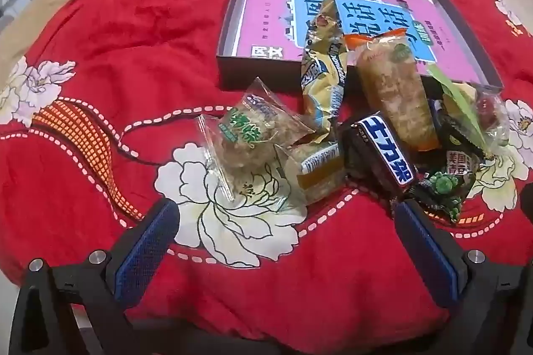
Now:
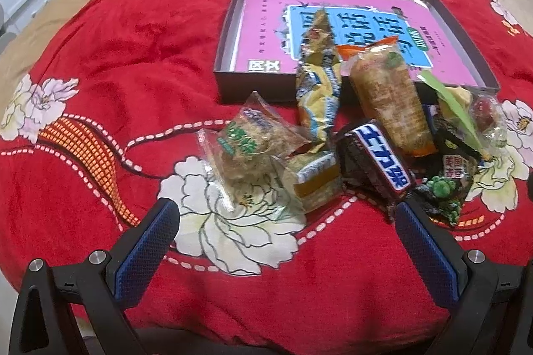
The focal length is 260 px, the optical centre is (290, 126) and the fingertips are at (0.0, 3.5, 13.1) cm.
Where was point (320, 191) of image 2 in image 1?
[323, 183]
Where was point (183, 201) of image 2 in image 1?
[180, 189]
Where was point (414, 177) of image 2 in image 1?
[417, 171]
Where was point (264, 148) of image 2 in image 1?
[267, 136]
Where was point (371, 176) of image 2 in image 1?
[375, 169]
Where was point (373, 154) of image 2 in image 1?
[378, 147]
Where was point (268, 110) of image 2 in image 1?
[271, 97]
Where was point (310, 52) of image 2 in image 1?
[317, 39]
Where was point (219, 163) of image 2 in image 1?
[219, 151]
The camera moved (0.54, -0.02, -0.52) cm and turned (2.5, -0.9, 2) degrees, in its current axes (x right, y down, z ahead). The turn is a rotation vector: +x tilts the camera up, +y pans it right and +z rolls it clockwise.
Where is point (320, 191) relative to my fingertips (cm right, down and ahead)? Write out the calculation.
In image 1: (323, 183)
Lens distortion: small
Without the rotation = (323, 183) rotated by (-2.5, 0.9, -2) degrees = (330, 194)
Shift in x = 330 - 320 = 10 px
Pixels from centre = 330 - 290 = 40 px
Depth = (focal length × move right - pixels from centre × move ahead) / shift = (260 × 0.54 - 40 × (-0.52)) / 10 = (140.4 - (-20.8)) / 10 = 161.2 / 10 = 16.1 cm
Right of the camera = (x - centre x) × depth / focal length = (320 - 290) × 16.1 / 260 = 1.9 cm
Down from the camera = (y - centre y) × depth / focal length = (191 - 126) × 16.1 / 260 = 4.0 cm
From the fingertips = (right, down, depth) - fingertips = (1.9, 4.0, 16.1) - (0.0, 3.5, 13.1) = (1.9, 0.5, 3.0) cm
Is that point where the fingertips would close? no
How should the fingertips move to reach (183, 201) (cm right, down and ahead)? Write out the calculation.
In image 1: (180, 189)
Lens distortion: too large to triangulate
Depth ≈ 16.2 cm
Right of the camera ≈ -7.3 cm
Down from the camera ≈ 5.1 cm
From the fingertips = (right, down, depth) - fingertips = (-7.3, 5.1, 16.2) - (0.0, 3.5, 13.1) = (-7.3, 1.6, 3.1) cm
Is that point where the fingertips would close? no
